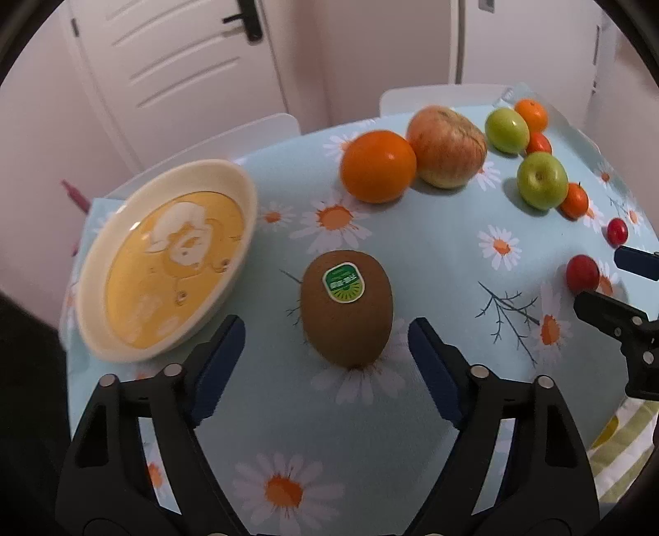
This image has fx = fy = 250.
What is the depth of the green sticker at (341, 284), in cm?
11.8
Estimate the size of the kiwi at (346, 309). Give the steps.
Physical size ≈ 6.0 cm
Edges: (346, 250), (346, 367)
Size in pixels = 367 - 250 = 117 px
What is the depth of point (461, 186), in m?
0.198
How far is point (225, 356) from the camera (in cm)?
8.8
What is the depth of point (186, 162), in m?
0.240
